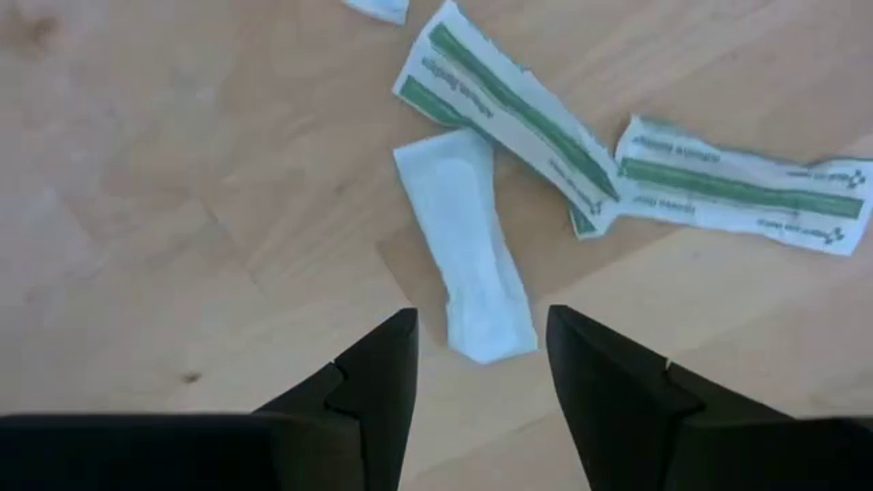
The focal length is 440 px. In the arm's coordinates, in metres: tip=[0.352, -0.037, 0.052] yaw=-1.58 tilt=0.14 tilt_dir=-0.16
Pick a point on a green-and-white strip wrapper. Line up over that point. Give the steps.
Green-and-white strip wrapper: pixel (461, 82)
Spot straight below the gripper: (464, 268)
Gap right in the image ~ -0.002 m
Gap up in the image ~ 0.063 m
Image right, in the arm's axes = (cos(yaw), sin(yaw)) = (cos(-1.58), sin(-1.58)) = (-0.009, -1.000)
Image up, in the arm's axes = (-sin(yaw), cos(yaw)) = (1.000, -0.009)
Move = gap right * image right + gap up * image up = -0.002 * (-0.009, -1.000) + 0.063 * (1.000, -0.009) = (0.063, 0.001) m
Target = tip + move = (0.352, -0.037) + (0.063, 0.001) = (0.415, -0.036) m
Length of the move = sqrt(0.063**2 + 0.001**2) = 0.063 m
Lined up to begin with (within 0.02 m)? 0.063 >= 0.02, so no
